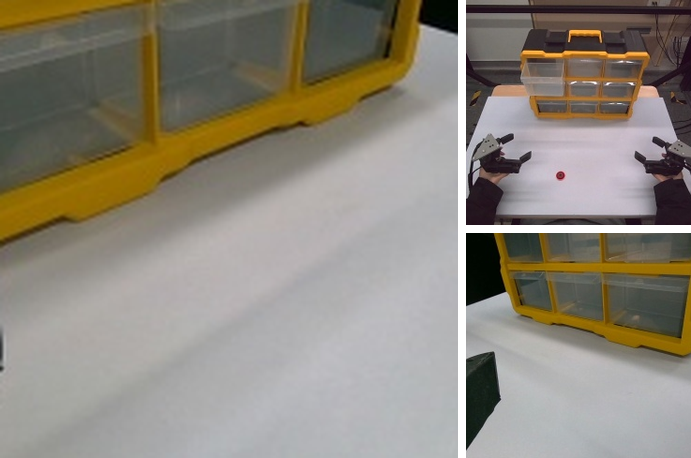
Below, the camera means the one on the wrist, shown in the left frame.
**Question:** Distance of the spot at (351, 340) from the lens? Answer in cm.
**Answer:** Somewhere near 26.1 cm.

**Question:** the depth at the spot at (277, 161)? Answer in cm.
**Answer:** Its depth is about 38.8 cm.

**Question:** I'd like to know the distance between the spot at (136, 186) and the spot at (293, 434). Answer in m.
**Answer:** It's about 0.169 m.

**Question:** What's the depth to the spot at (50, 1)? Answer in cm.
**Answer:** I'd estimate 25.9 cm.

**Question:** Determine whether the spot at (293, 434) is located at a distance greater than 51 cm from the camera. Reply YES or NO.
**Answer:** NO

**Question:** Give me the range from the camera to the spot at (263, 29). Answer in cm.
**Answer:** The depth is 37.2 cm.

